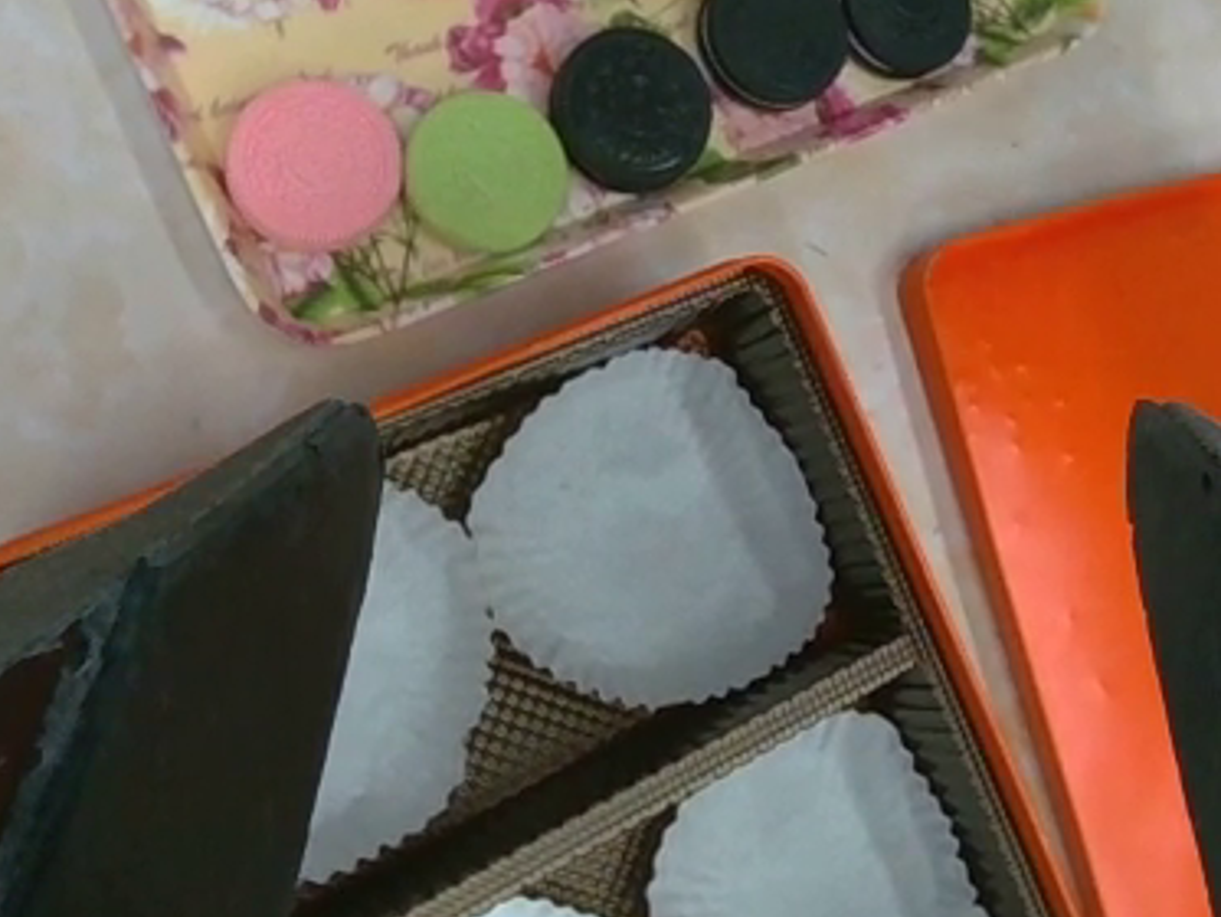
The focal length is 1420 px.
[request] The black cookie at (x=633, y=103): which way does the floral tray at (x=256, y=4) have to move to get there, right or left?
[reply] right
[request] Is the black cookie less broad than 2 cm? Return a boolean.
[reply] false
